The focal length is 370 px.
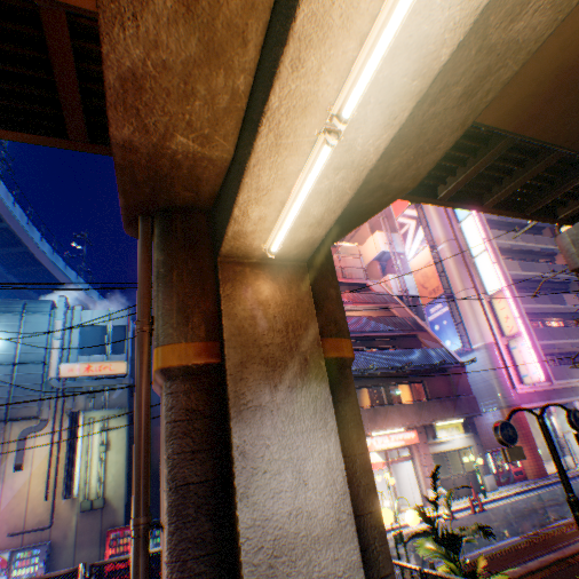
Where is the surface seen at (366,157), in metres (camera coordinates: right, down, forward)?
(0.92, -1.56, 4.35)

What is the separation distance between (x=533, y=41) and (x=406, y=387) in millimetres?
21596

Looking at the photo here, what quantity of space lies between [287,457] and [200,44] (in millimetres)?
4769

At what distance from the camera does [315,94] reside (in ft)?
11.6

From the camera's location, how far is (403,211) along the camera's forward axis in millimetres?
33512

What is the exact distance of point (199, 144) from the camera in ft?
15.3

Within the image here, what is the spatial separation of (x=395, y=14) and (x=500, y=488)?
25.7 m

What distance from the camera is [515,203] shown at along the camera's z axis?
11504 millimetres

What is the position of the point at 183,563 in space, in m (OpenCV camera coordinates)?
(-1.24, 3.23, 4.25)

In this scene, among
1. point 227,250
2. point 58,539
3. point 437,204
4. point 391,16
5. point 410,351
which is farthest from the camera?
point 410,351

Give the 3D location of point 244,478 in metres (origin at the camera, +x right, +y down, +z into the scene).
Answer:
(-0.55, 2.36, 4.49)

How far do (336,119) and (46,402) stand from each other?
1910 cm

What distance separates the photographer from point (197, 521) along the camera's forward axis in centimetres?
446

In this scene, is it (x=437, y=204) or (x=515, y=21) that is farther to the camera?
(x=437, y=204)

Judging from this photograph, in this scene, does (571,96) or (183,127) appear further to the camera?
(571,96)

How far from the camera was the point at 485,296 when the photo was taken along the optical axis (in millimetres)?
27904

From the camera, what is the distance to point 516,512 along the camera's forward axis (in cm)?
1515

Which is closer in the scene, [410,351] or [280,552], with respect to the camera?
[280,552]

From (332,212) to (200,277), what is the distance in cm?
234

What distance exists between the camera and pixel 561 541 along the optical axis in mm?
9775

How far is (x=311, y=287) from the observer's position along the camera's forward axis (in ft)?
21.6

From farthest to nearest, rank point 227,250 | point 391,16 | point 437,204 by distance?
point 437,204
point 227,250
point 391,16

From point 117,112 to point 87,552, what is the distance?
1823cm
